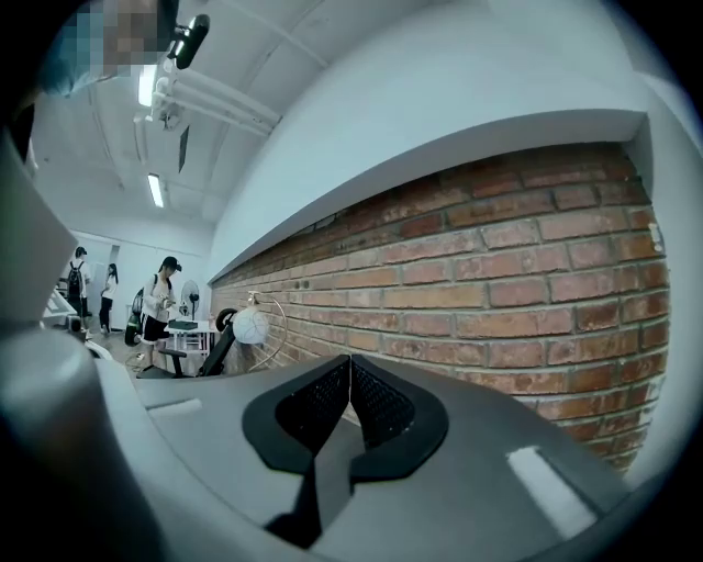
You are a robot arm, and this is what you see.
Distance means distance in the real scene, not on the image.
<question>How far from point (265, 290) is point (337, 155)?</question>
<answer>Approximately 83.0 centimeters.</answer>
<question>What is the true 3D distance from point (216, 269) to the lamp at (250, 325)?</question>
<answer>Approximately 207.1 centimeters.</answer>
